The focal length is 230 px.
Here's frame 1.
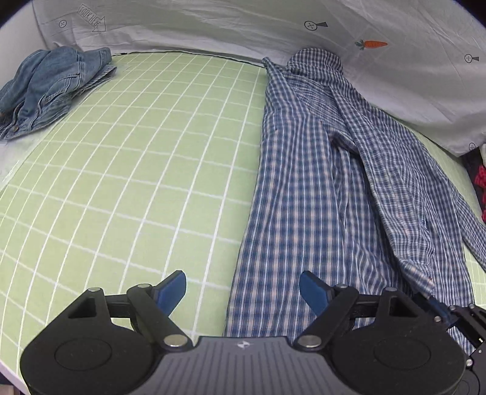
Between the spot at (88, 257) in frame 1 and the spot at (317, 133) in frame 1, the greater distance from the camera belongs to the spot at (317, 133) in frame 1.
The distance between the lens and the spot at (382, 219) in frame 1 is 244 millimeters.
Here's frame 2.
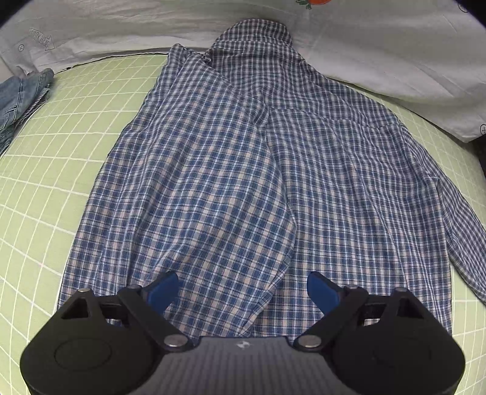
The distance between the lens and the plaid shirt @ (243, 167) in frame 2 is 194 millimeters.
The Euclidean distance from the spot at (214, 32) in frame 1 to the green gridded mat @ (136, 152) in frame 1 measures 380 millimeters.
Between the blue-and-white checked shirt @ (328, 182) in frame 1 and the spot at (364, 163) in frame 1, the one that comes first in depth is the blue-and-white checked shirt @ (328, 182) in frame 1.
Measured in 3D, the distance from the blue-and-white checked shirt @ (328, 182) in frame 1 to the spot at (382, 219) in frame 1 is 91 millimeters.
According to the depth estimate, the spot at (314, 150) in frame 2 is 245 millimeters from the camera.
